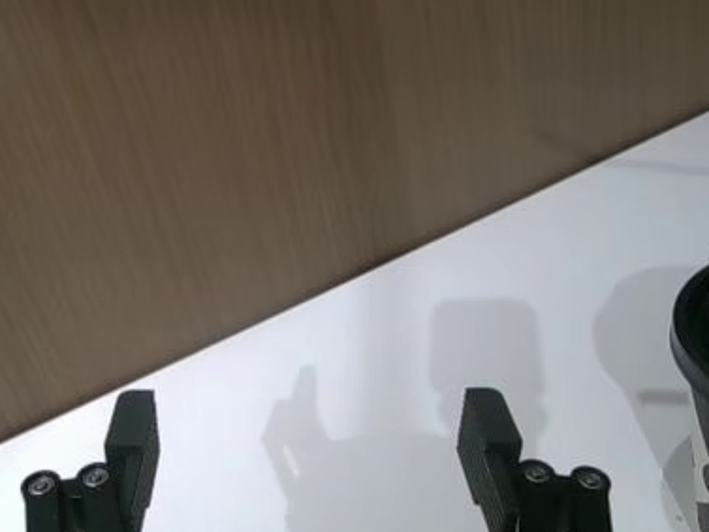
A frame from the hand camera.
**Question:** Is pixel x=296, y=241 nearer the camera than pixel x=555, y=361, or is it the reverse?
**Answer:** Pixel x=555, y=361

**Question:** Is pixel x=642, y=215 nearer the camera than pixel x=147, y=141, or is it the reverse?
**Answer:** Pixel x=147, y=141

**Question:** Is pixel x=574, y=369 nearer the camera than pixel x=452, y=62, or is it the reverse?
**Answer:** Pixel x=574, y=369

**Question:** Give me the range from the camera to pixel x=222, y=158. In mm, please. Roughly is fine.
**Answer:** About 382mm

**Question:** Between pixel x=574, y=369 and pixel x=452, y=62, how far is it? In mm, please. Roughly is fine.
**Answer:** About 189mm

